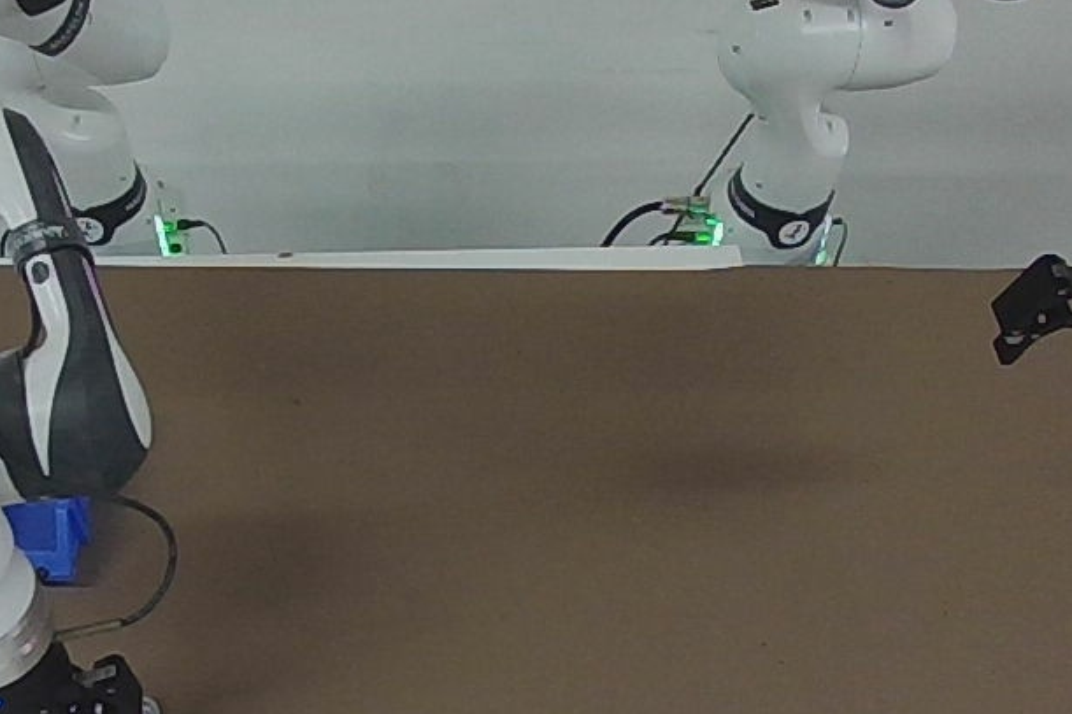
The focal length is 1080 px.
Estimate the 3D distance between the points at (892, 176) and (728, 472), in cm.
115.4
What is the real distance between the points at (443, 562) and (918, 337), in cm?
59.8
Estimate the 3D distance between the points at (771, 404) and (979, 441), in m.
0.212
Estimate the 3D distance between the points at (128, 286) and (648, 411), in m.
0.593
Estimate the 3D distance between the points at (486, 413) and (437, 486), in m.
0.107
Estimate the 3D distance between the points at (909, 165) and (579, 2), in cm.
71.2
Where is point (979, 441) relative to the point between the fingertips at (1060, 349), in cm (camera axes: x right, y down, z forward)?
10.1, 5.6, 31.6
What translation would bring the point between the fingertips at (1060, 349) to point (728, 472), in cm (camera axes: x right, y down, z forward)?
-16.4, 8.9, 28.9
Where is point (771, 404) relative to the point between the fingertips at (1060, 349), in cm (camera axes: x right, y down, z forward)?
-10.7, 1.7, 33.8
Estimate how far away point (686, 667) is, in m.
0.958
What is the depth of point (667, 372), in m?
1.153
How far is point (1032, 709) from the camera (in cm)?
93.7
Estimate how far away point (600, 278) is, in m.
1.241
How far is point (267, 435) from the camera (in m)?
1.098
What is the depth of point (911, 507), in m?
1.055
